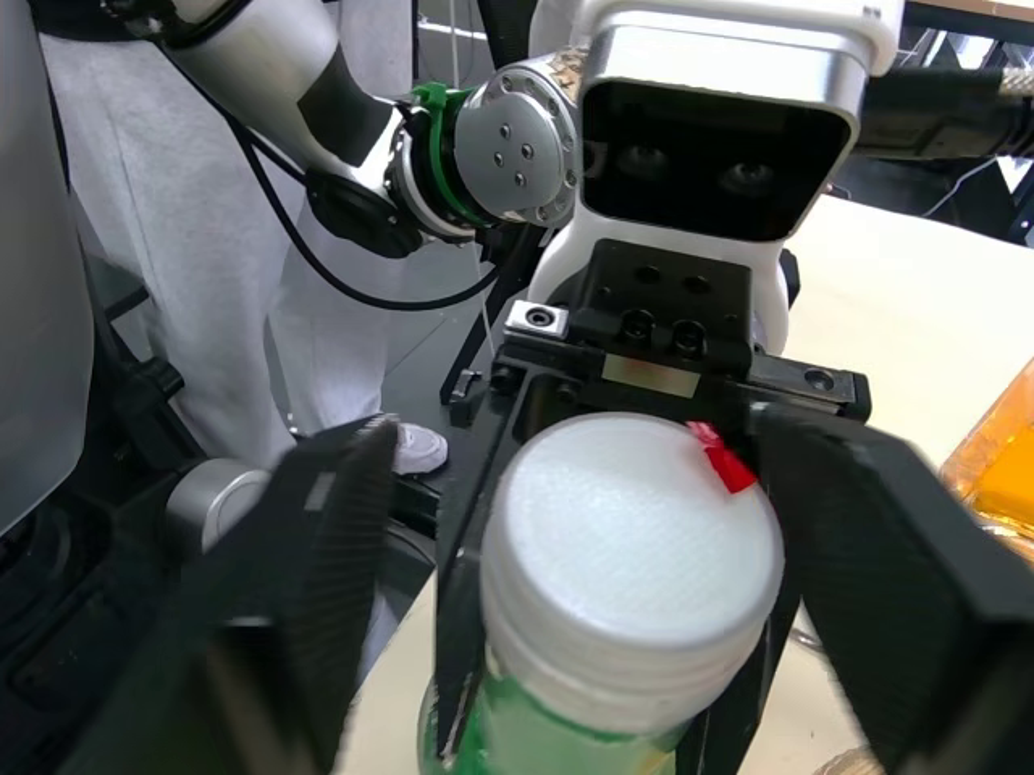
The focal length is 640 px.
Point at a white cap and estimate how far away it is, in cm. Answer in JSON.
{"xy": [630, 573], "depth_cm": 7.8}
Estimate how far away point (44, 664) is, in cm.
35.7
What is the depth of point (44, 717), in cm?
36.3
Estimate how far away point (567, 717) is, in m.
0.083
